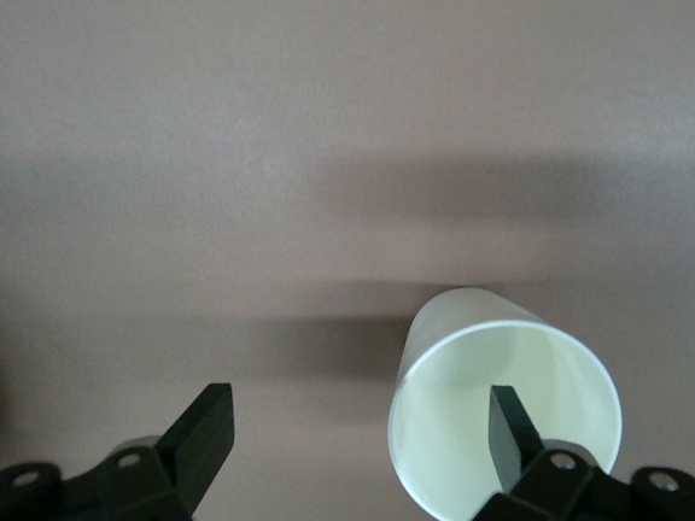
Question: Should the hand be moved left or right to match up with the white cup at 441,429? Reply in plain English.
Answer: Easy: right.

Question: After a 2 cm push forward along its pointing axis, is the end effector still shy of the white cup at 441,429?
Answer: Yep

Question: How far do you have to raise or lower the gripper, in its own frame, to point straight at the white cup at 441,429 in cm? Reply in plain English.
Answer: Estimate: 2.6 cm down.

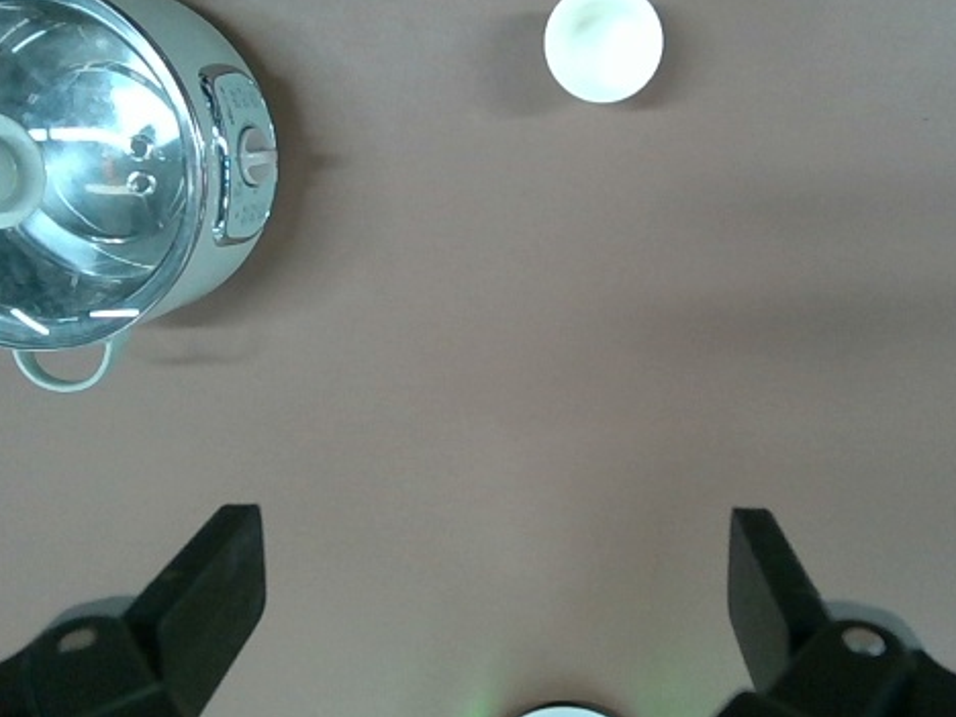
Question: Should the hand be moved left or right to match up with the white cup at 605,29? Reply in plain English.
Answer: Easy: right.

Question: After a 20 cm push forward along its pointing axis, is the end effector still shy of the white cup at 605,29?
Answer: Yep

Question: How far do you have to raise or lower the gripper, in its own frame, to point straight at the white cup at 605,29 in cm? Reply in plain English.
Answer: Estimate: 17.8 cm up.

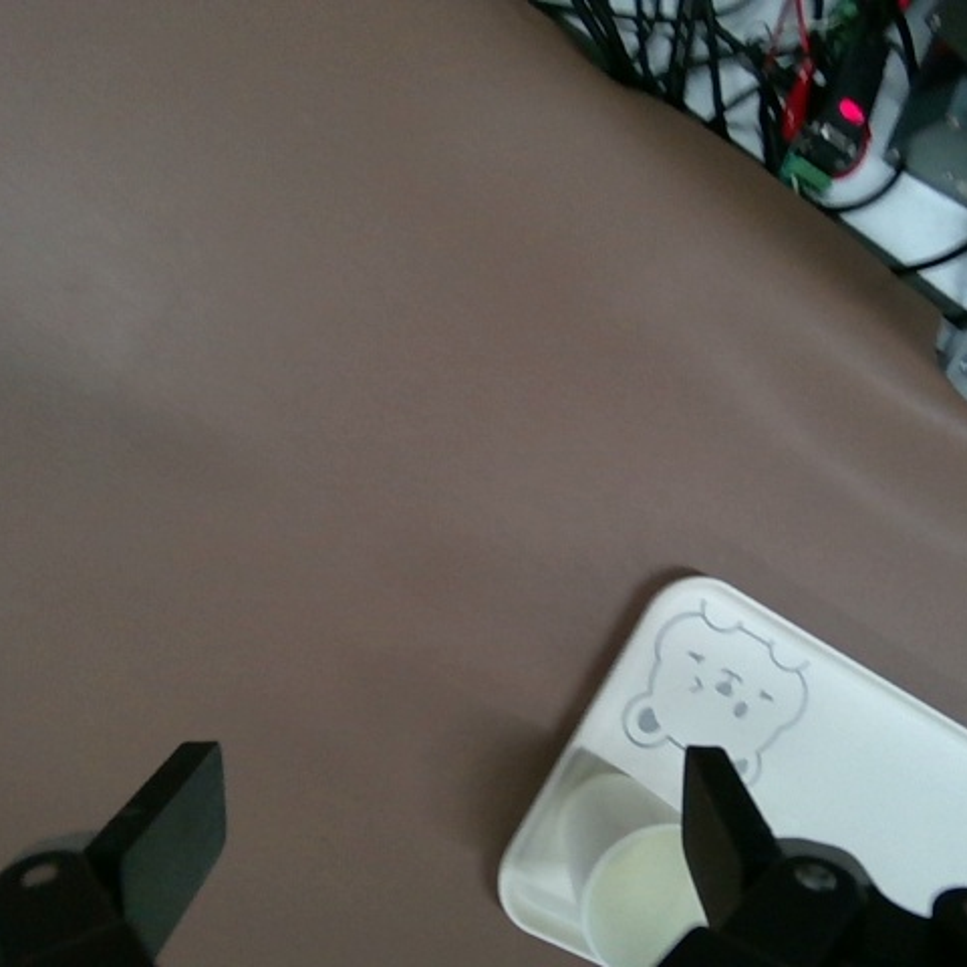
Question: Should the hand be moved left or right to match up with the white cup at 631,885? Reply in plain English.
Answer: Easy: right.

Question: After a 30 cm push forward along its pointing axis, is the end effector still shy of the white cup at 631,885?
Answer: Nope

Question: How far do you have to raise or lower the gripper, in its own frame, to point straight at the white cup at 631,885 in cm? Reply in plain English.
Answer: Estimate: 13.1 cm down.

